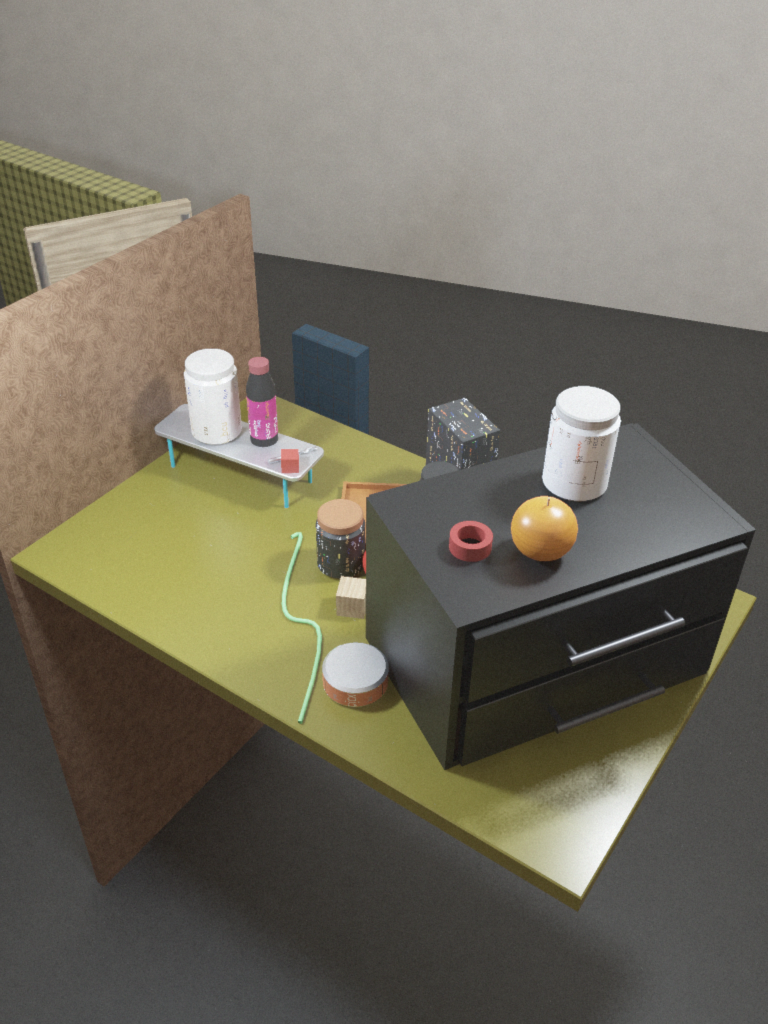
Between the spot at 312,463 and the jar @ 581,443, which is at greater depth? spot at 312,463
how far apart the spot at 175,155 and the cube @ 351,598
Use m. No need to be exact. Just the number. 3.3
How far is the can @ 355,674 from where the picture was taken? Use m. No need to be exact. Just the number. 1.3
For this image, determine the depth of the block @ 290,460. Use m. No need to be exact. Just the number. 1.5
How far is the spot at 416,443 from me, looking through this camera? Use m. No need to be exact. Just the number. 3.2
How far back from the lens is the cube @ 351,598? Use m. No need to be exact. Just the number. 1.4
